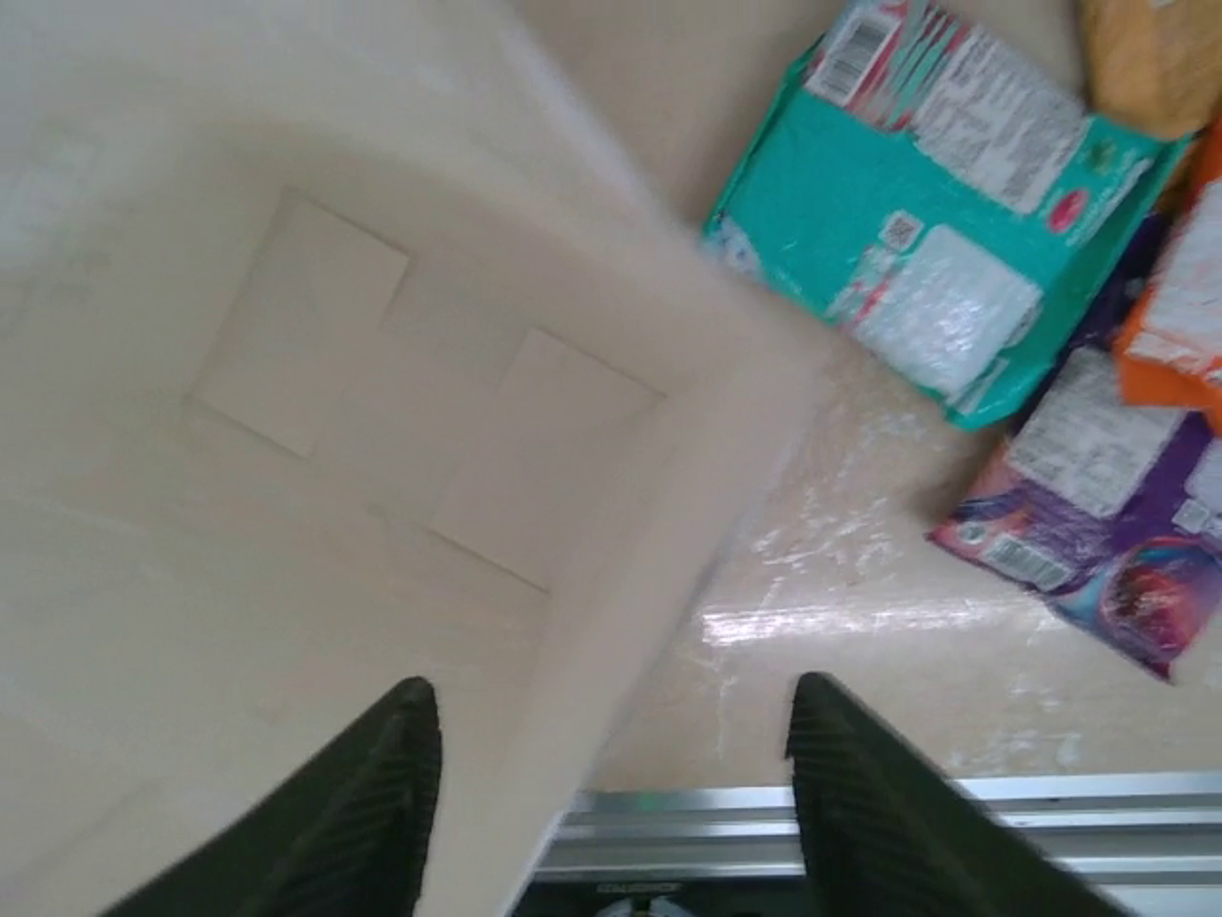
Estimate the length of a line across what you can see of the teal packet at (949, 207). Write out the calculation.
True size ≈ 15.1 cm
Edge pixels: (775, 99), (1093, 297)
Size in pixels = sqrt((1093 - 775)^2 + (297 - 99)^2) = 375 px
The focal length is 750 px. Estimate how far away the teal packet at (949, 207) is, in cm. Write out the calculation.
Distance from the camera = focal length * true size / size in pixels = 750 * 15.1 / 375 = 30.2 cm
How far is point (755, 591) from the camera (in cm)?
36.9
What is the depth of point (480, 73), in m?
0.331
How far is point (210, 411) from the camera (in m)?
0.376
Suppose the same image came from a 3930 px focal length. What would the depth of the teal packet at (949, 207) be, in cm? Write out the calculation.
Distance from the camera = focal length * true size / size in pixels = 3930 * 15.1 / 375 = 158.2 cm
